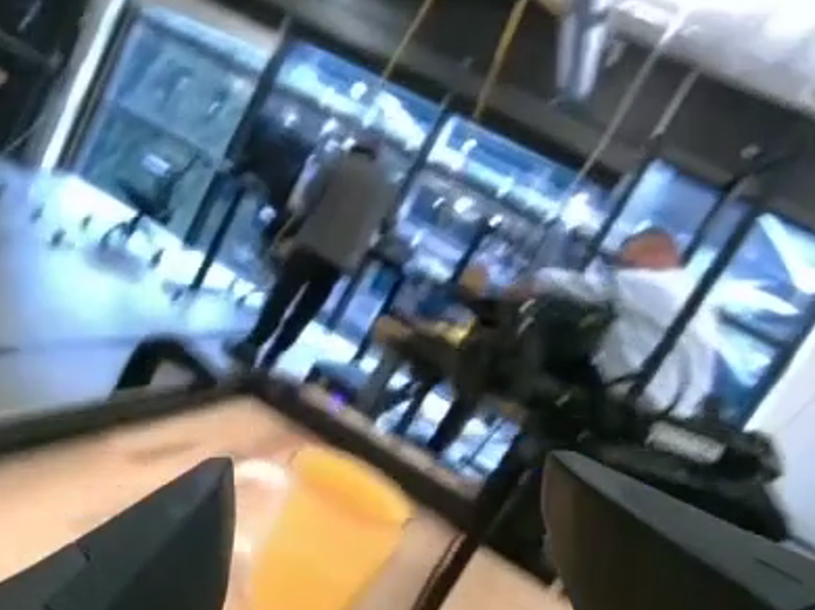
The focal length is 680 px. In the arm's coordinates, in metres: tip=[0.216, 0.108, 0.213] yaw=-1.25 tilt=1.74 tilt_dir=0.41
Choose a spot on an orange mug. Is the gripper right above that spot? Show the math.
Orange mug: pixel (316, 535)
Spot straight below the gripper: below the picture
Gap right in the picture ≈ 0.045 m
Gap up in the picture ≈ 0.277 m
Picture right, in the arm's axes = (cos(yaw), sin(yaw)) = (cos(-1.25), sin(-1.25)) = (0.315, -0.949)
Picture up, in the arm's axes = (-sin(yaw), cos(yaw)) = (0.949, 0.315)
Move = gap right × picture right + gap up × picture up = 0.045 × (0.315, -0.949) + 0.277 × (0.949, 0.315) = (0.277, 0.045) m
New position = tip + move = (0.216, 0.108) + (0.277, 0.045) = (0.493, 0.153) m
Length of the move = √(0.277² + 0.045²) = 0.281 m
Lined up (within 0.02 m)? 0.281 ≥ 0.02, so no
